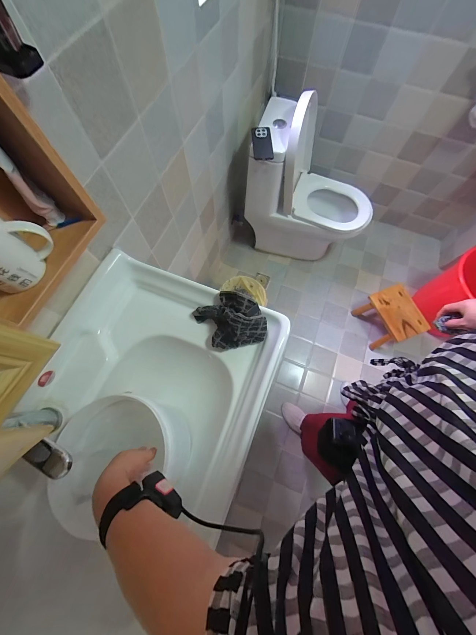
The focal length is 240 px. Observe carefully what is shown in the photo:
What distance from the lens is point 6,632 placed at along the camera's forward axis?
0.392 metres

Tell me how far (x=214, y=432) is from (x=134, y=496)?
297mm

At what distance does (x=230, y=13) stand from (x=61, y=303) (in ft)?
2.866

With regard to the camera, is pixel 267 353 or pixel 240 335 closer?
pixel 240 335

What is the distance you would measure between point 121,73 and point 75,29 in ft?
0.336

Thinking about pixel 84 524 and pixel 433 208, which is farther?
pixel 433 208

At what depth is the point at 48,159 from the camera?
29.2cm

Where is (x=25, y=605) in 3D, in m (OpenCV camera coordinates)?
(-0.371, 0.504, 0.412)

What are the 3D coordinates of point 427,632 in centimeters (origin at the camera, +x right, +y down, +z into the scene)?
(9.7, 16.2, 12.1)

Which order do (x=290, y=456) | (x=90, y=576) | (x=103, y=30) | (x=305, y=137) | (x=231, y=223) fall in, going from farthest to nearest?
(x=231, y=223)
(x=290, y=456)
(x=305, y=137)
(x=90, y=576)
(x=103, y=30)

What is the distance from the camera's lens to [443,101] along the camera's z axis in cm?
100.9

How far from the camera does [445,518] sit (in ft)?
0.520

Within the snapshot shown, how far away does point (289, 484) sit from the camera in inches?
45.18

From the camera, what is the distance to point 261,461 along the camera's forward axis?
46.77 inches

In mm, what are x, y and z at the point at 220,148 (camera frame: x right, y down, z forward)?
(-75, -731, 1017)

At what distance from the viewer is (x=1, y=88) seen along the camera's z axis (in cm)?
22.6

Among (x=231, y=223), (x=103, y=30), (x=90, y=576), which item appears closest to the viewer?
(x=103, y=30)

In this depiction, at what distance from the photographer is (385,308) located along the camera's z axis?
1.270 m

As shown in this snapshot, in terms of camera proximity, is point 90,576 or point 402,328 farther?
point 402,328

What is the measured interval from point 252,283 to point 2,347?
1.124m

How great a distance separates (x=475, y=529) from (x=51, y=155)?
522mm

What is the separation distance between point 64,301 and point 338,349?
52.55 inches

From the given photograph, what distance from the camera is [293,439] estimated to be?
125.1 cm
